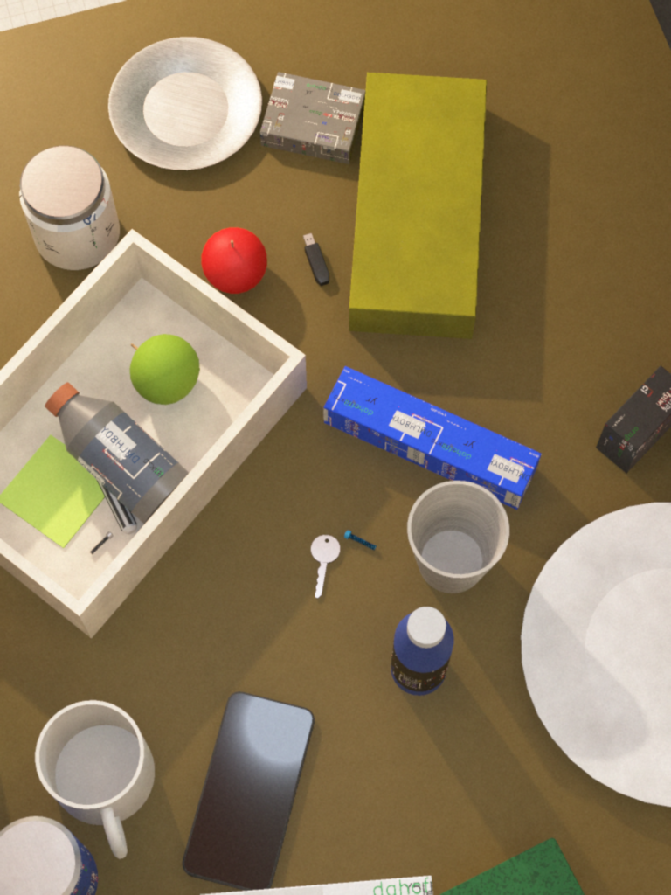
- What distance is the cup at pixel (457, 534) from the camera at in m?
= 1.53
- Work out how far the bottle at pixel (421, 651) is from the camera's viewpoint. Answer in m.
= 1.38
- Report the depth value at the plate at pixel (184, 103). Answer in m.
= 1.69
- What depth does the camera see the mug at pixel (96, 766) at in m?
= 1.46
